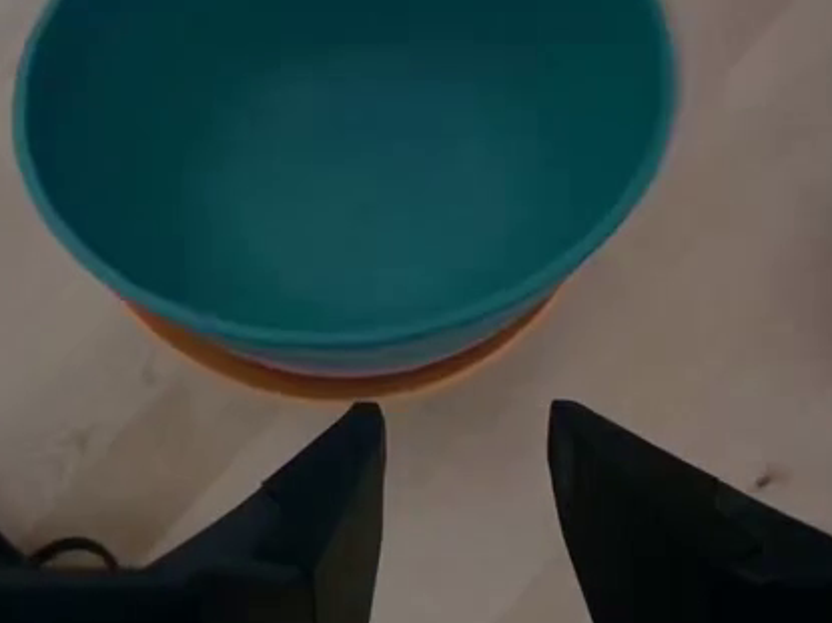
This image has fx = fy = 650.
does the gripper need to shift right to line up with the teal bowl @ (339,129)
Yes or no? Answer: No
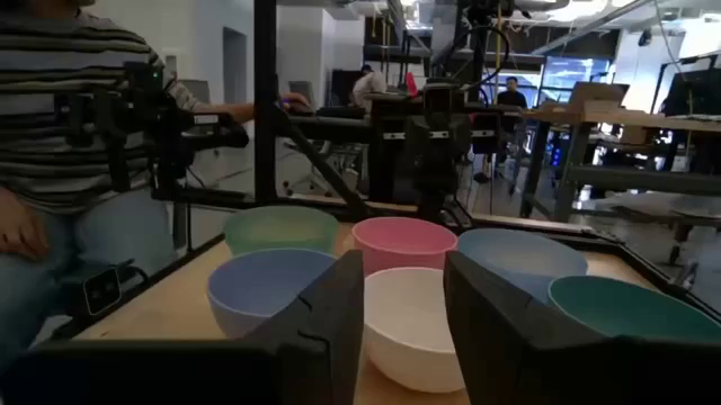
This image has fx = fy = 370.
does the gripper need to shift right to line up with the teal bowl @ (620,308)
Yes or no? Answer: Yes
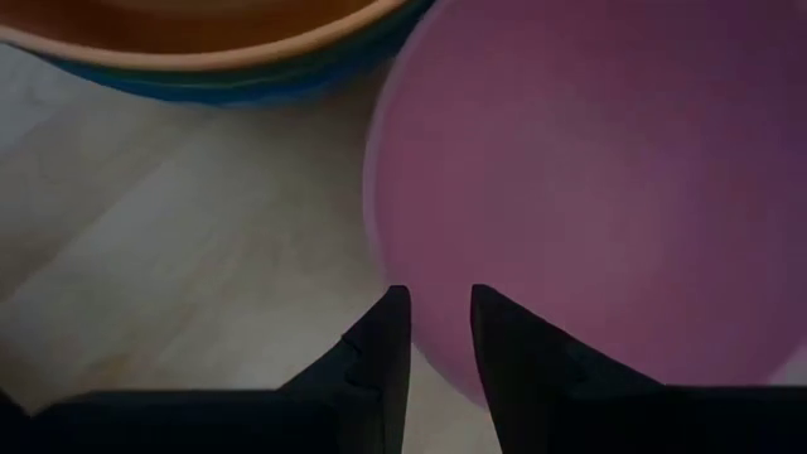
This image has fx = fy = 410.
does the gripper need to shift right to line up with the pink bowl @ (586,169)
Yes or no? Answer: Yes
